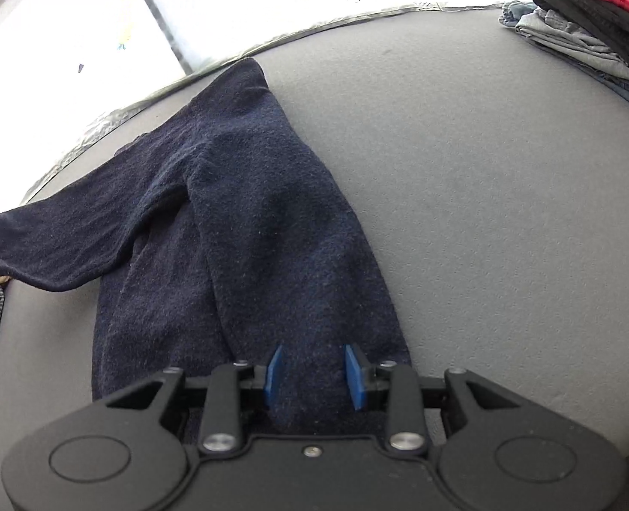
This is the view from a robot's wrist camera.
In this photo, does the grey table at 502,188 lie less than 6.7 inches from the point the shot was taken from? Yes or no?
No

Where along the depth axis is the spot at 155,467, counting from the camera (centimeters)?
The spot at 155,467 sits about 4.3 centimeters away.

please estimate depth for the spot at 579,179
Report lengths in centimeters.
21.6 centimeters, roughly.

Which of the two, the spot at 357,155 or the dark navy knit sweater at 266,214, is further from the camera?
My answer is the spot at 357,155.

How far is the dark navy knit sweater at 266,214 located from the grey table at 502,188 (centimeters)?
Best guess: 19.4 centimeters.

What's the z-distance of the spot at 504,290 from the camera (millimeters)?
It's about 190 millimeters away.

